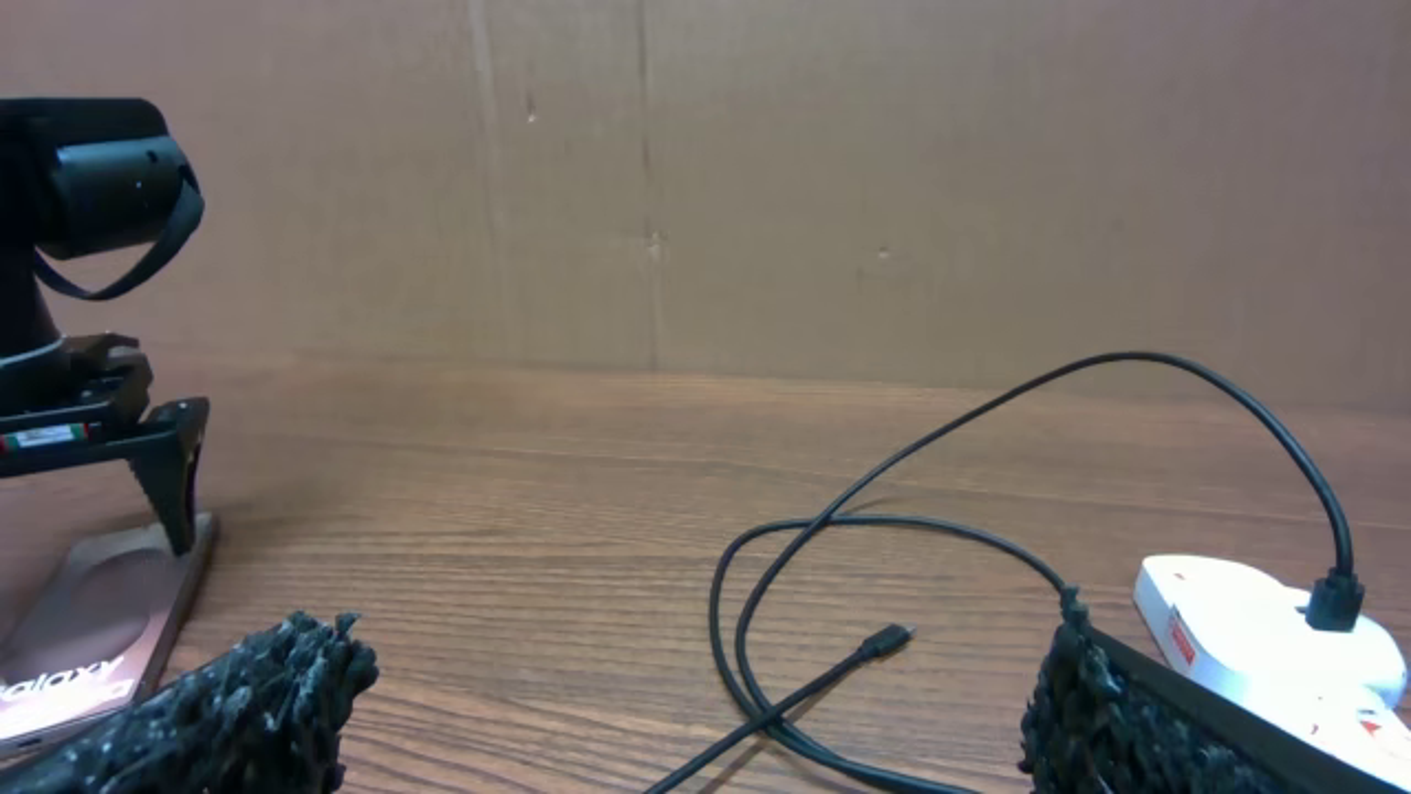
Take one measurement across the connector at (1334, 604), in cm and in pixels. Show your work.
Physical size ≈ 2.2 cm
Edge pixels: (1326, 629), (1344, 575)
Apparent size = sqrt((1344 - 1326)^2 + (629 - 575)^2) = 57 px
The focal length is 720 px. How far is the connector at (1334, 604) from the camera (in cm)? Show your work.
Distance = focal length * physical size / apparent size = 720 * 2.2 / 57 = 27.8 cm
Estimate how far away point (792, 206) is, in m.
0.580
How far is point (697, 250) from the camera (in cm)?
61.1
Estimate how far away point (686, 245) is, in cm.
61.1
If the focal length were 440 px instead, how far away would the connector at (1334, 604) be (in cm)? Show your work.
Distance = focal length * physical size / apparent size = 440 * 2.2 / 57 = 17.0 cm
